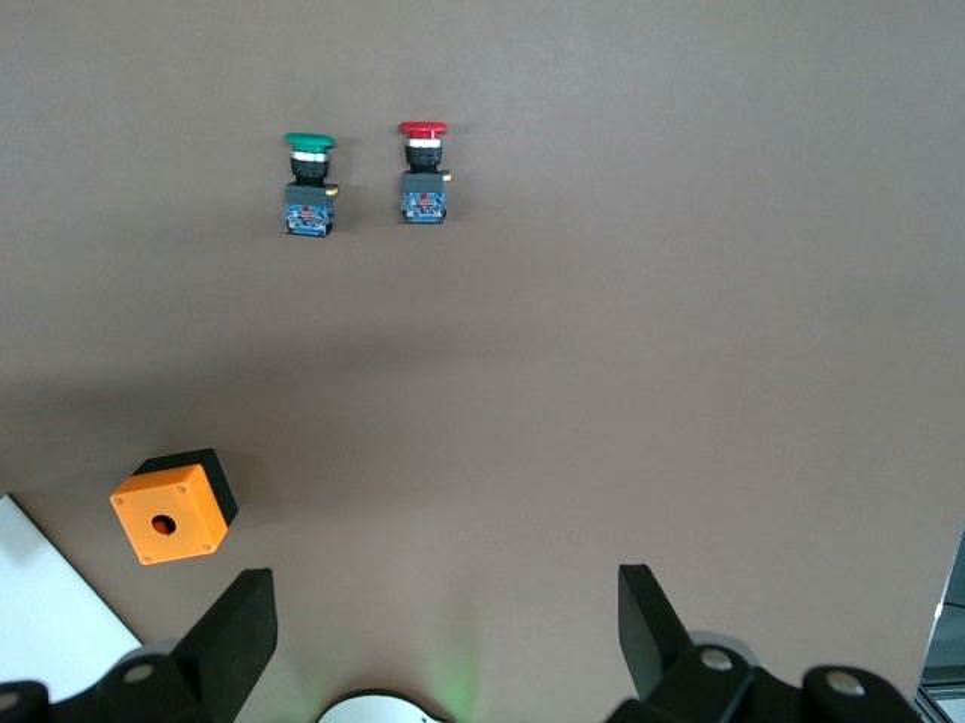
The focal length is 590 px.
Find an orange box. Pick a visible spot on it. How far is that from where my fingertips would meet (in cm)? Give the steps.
Where the fingertips would meet: pixel (447, 576), depth ≈ 16.4 cm
Orange box: pixel (175, 508), depth ≈ 52.0 cm
Ahead = object depth - fingertip depth = 52.0 - 16.4 = 35.6 cm
Right of the fingertips ≈ -26.8 cm
Down from the fingertips ≈ 7.0 cm
Distance = √(ahead² + right² + down²) = √(35.6² + (-26.8)² + 7.0²) = 45.1 cm
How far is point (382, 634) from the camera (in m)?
0.663
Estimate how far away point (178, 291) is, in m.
0.515
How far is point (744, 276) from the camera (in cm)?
53.4
